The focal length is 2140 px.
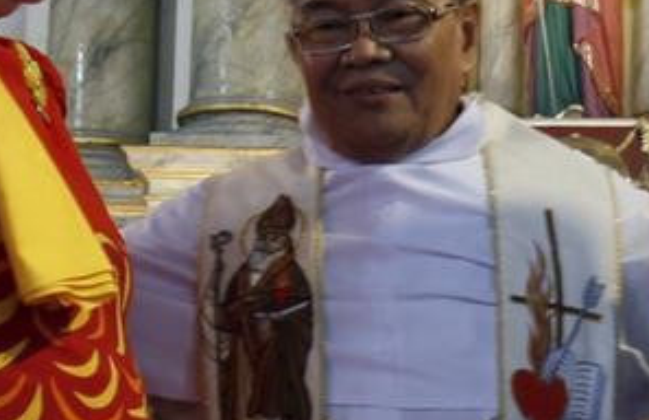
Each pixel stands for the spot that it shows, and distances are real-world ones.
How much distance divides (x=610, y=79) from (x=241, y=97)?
6.69 ft

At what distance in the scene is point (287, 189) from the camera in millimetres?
2821

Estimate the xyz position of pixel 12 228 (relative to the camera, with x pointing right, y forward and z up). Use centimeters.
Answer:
(-28, 193, -2)

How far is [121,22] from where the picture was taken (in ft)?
28.8

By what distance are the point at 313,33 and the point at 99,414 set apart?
30.4 inches

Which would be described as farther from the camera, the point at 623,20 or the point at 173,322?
the point at 623,20

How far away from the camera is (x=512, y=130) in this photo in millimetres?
2882

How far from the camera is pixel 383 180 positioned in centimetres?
274

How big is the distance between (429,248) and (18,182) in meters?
0.88

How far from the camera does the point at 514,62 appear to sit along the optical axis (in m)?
9.96

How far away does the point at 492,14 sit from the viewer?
10.1 metres

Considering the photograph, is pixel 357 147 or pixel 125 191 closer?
pixel 357 147

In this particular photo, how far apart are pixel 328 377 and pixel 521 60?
733cm

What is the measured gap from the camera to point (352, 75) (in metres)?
2.65

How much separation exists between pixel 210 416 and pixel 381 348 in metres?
0.24

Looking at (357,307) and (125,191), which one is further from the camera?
(125,191)

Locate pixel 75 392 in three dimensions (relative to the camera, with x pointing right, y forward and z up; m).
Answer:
(-0.23, 2.00, -0.17)

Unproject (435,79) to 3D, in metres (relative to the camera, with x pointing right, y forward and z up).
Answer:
(0.14, 2.68, 0.16)

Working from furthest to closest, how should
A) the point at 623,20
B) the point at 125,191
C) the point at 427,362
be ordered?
the point at 623,20 → the point at 125,191 → the point at 427,362

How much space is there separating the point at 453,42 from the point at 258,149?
5575mm

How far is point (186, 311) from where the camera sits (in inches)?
110

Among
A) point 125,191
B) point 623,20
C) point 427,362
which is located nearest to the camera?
point 427,362

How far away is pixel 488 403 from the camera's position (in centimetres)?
268
